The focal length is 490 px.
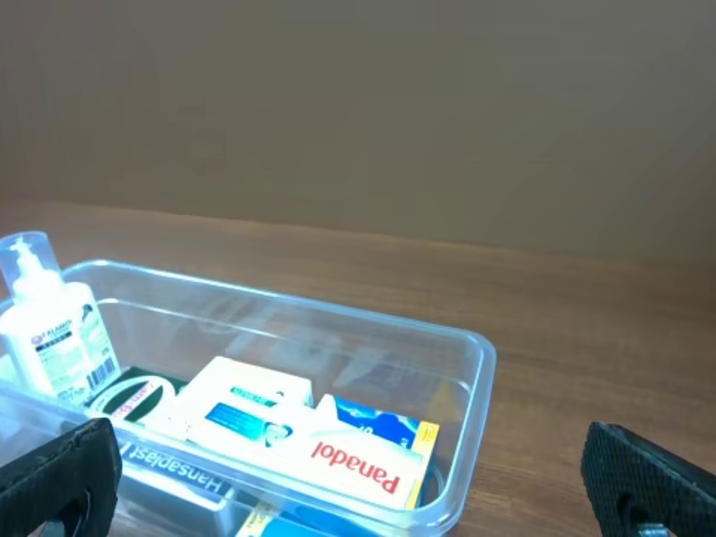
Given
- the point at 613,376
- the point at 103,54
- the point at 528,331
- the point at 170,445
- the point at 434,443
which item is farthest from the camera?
the point at 103,54

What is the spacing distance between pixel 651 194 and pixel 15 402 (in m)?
0.597

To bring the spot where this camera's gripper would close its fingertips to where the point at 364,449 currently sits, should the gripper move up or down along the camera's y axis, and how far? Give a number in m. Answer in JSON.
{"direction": "down", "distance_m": 0.062}

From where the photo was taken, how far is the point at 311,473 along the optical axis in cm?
24.3

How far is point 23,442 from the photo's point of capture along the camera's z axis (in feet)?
1.013

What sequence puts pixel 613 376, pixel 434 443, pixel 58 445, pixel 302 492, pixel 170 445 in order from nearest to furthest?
pixel 58 445 < pixel 302 492 < pixel 170 445 < pixel 434 443 < pixel 613 376

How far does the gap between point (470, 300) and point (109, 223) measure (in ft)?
1.779

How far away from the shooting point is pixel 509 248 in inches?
23.94

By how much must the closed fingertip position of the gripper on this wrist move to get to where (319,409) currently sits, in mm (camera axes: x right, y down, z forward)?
(-25, 54, 210)

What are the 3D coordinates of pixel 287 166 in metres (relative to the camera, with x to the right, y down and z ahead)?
(-0.095, -0.137, 0.652)

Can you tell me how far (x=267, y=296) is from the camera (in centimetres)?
32.8

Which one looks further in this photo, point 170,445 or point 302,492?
point 170,445

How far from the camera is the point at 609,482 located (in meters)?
0.088

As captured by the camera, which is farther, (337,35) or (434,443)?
(337,35)

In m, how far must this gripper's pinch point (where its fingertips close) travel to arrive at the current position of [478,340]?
0.187

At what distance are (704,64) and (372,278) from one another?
39.1 cm

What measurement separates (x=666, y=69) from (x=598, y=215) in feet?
0.537

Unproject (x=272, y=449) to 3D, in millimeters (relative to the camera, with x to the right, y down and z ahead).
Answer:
(-46, 98, 261)

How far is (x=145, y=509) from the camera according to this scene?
284 mm

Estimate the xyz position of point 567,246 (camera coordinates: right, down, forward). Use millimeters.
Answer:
(257, -26, 587)

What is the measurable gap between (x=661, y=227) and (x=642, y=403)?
0.268m

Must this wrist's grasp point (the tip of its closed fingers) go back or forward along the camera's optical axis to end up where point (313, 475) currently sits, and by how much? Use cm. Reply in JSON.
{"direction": "forward", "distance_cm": 14.7}

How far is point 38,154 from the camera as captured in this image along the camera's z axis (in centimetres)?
77.7

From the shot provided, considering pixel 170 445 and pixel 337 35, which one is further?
pixel 337 35

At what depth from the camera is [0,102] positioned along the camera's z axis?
74.8 centimetres

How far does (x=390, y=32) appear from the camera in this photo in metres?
0.525

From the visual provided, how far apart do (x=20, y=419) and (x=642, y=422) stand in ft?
1.344
